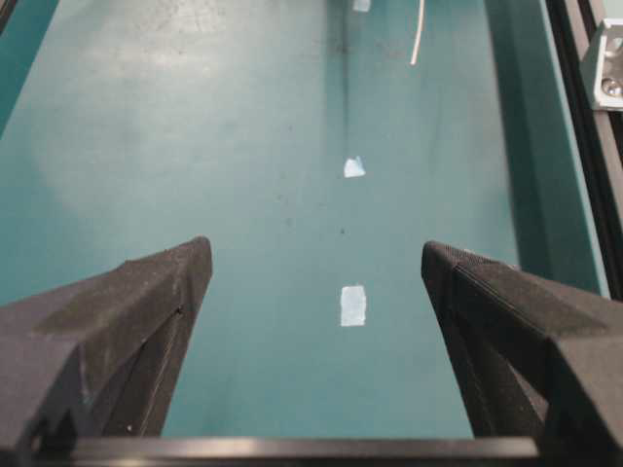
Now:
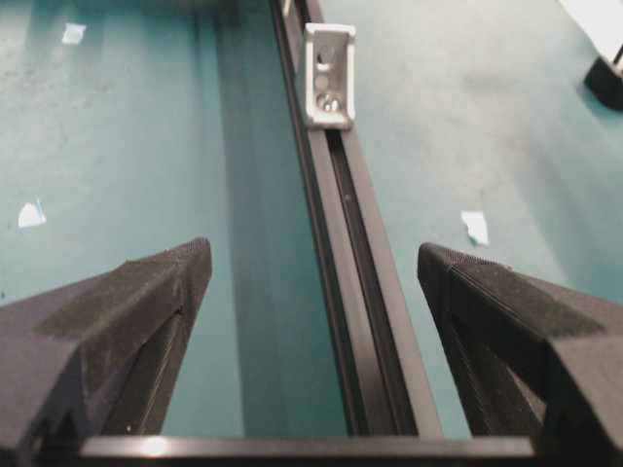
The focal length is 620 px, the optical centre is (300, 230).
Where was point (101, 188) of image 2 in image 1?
[404, 150]
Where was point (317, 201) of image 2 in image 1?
[602, 180]
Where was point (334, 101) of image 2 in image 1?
[617, 87]
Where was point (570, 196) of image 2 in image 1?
out of view
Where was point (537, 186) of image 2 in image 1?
out of view
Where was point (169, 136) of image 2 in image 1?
[454, 103]
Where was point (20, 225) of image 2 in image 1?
[348, 179]
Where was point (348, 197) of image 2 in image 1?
out of view
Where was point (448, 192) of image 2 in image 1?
out of view
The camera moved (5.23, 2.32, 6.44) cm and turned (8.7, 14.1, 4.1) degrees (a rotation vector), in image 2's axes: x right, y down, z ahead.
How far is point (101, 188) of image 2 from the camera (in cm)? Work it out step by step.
In image 1: (404, 150)
Lens distortion: small
Without the rotation = (404, 150) rotated by (-8.7, -14.1, -4.1) degrees = (247, 244)
Shift in x = 247 - 101 = 146 px
Pixels from centre = 247 - 300 = -53 px
Depth = (focal length * move right - pixels from centre * move ahead) / shift = (620 * 5.23 - (-53) * 6.44) / 146 = (3242.6 - (-341.32)) / 146 = 3583.92 / 146 = 24.5 cm
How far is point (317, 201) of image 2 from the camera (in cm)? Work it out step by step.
In image 1: (602, 180)
Lens distortion: small
Without the rotation = (602, 180) rotated by (-8.7, -14.1, -4.1) degrees = (429, 260)
Shift in x = 429 - 317 = 112 px
Pixels from centre = 429 - 300 = 129 px
Depth = (focal length * move right - pixels from centre * move ahead) / shift = (620 * 5.23 - 129 * 6.44) / 112 = (3242.6 - 830.76) / 112 = 2411.84 / 112 = 21.5 cm
